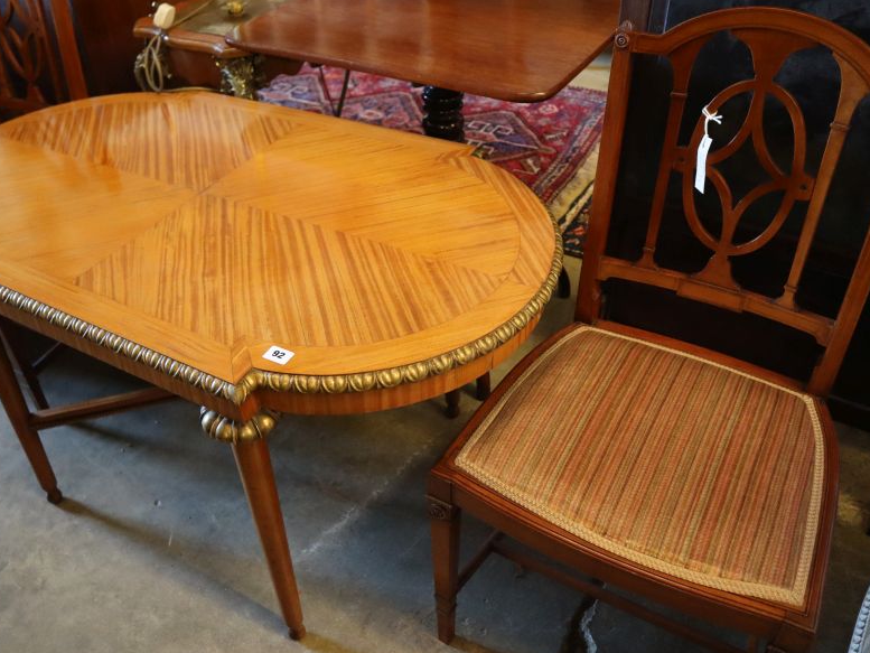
Q1. If I'm looking through this camera, how far away is the oval satinwood table at pixel <237, 262>? Round it.
A1. The oval satinwood table at pixel <237, 262> sits about 1.5 metres away.

Q2. How far does the camera sit from the tapered table leg at pixel <271, 528>? Round it.
A2. That's 1.6 metres.

Q3. Any idea how far the oval satinwood table at pixel <237, 262> is from the tapered table leg at pixel <271, 528>? Round it.
A3. Roughly 0.4 metres.

